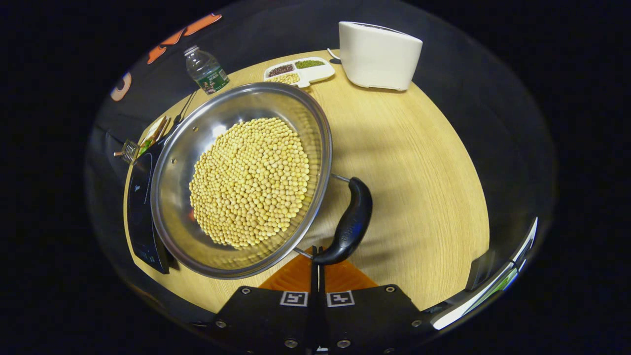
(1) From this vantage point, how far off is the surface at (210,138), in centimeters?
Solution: 22.6 centimeters.
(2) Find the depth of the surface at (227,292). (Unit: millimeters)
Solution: 178 millimeters.
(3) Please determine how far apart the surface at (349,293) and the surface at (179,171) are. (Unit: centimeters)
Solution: 30.9 centimeters.
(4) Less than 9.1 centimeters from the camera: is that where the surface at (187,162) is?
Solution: Nope.
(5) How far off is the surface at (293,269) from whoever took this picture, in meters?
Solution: 0.104 meters.
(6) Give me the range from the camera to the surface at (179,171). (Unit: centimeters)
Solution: 21.0 centimeters.
